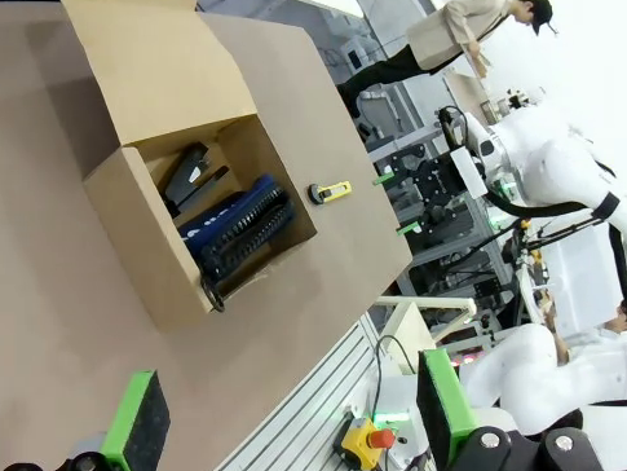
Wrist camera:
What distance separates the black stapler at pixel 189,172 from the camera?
It's about 21.9 in away.
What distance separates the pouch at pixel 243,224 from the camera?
It's about 19.5 in away.
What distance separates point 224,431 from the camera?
It's about 19.8 in away.
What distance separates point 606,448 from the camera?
It's about 93.8 in away.
